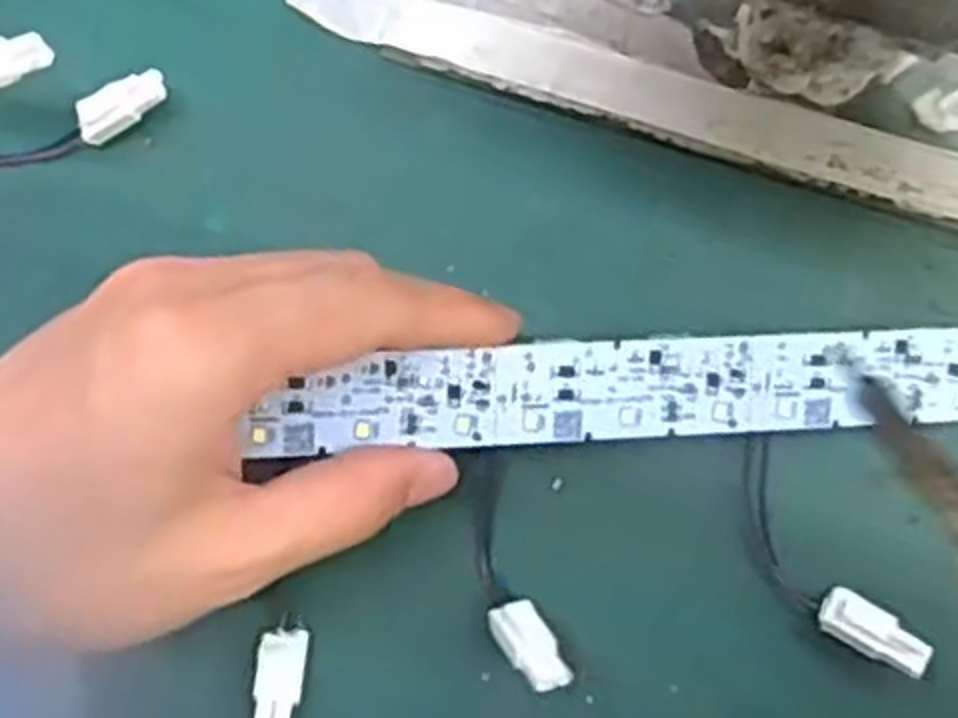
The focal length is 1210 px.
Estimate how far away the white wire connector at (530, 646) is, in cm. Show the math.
Edges: (502, 603), (558, 689)
Real size ~ 2.4 cm
Size in pixels = sqrt((558 - 502)**2 + (689 - 603)**2) = 103 px
Depth = focal length * real size / size in pixels = 1210 * 2.4 / 103 = 28.2 cm
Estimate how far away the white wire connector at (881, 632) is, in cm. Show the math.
Edges: (819, 601), (928, 665)
Real size ~ 3.1 cm
Size in pixels = sqrt((928 - 819)**2 + (665 - 601)**2) = 126 px
Depth = focal length * real size / size in pixels = 1210 * 3.1 / 126 = 29.8 cm
